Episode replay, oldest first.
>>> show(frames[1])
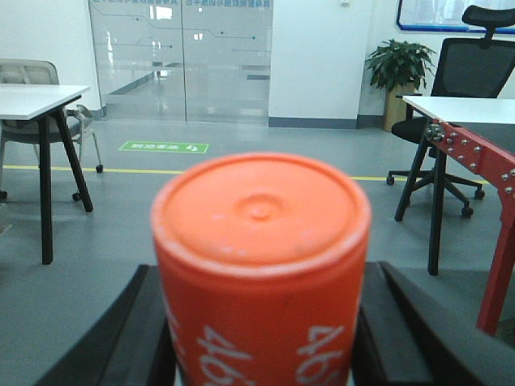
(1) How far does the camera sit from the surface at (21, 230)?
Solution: 7.3ft
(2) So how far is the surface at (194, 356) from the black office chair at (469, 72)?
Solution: 10.3ft
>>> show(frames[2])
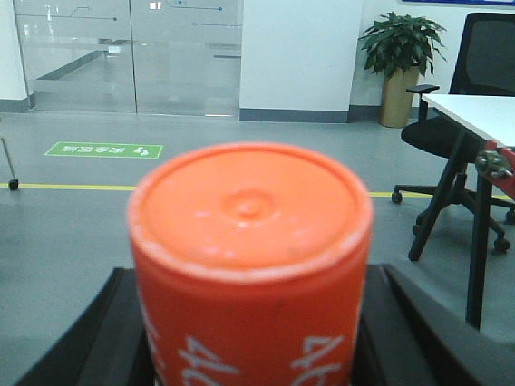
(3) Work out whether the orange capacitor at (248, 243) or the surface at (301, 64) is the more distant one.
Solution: the surface at (301, 64)
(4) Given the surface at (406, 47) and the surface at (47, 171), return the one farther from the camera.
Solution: the surface at (406, 47)
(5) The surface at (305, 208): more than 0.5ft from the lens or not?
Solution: nope
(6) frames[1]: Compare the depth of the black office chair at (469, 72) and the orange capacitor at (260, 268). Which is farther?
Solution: the black office chair
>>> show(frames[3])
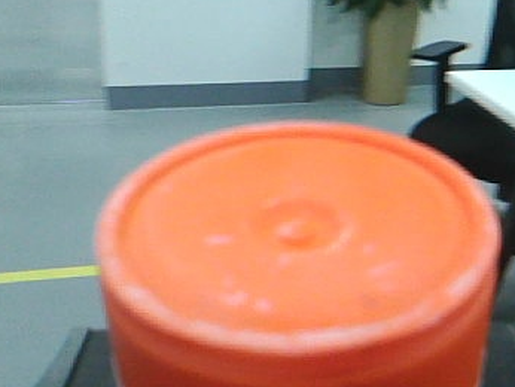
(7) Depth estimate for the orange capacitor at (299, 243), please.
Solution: 0.3ft
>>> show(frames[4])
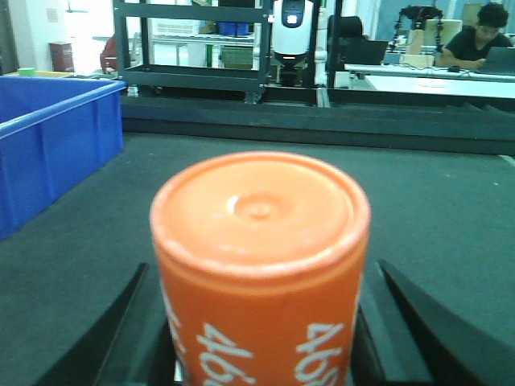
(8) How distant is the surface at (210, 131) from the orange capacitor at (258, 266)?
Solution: 3.6ft
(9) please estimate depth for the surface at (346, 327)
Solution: 0.3ft
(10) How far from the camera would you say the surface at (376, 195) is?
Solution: 2.7ft
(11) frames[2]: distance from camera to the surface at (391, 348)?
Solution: 0.3ft
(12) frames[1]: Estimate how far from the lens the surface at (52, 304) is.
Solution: 5.5ft
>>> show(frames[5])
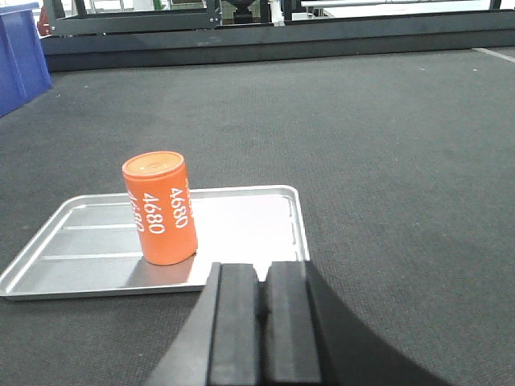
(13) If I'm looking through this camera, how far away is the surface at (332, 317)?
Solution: 0.3ft
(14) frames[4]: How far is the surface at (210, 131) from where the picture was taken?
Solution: 3.8ft
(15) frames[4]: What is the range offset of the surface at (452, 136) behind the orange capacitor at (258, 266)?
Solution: 3.3ft
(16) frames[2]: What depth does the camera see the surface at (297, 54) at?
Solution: 12.3ft
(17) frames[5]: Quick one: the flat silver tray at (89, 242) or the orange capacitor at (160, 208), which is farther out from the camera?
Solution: the flat silver tray
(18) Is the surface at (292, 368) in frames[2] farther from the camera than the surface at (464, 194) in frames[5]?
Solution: nope
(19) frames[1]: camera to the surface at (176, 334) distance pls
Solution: 0.3ft
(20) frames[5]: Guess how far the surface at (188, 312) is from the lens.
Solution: 0.9ft
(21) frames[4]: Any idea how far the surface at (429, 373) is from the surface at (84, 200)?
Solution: 2.5ft
